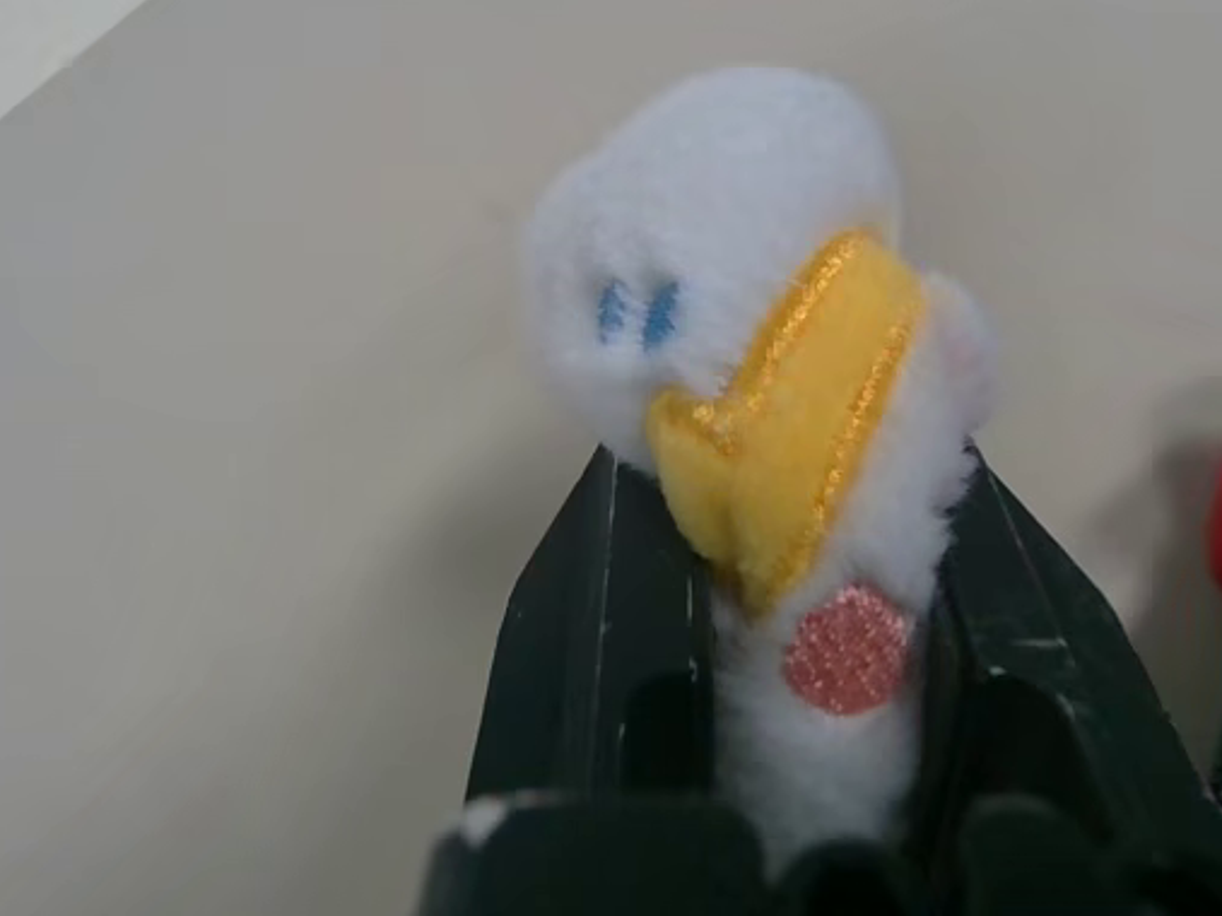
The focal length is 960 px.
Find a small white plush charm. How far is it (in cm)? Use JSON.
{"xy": [729, 314], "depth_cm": 6.9}
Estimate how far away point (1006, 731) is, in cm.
6.2
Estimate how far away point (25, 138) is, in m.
0.257
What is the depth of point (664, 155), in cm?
7.4
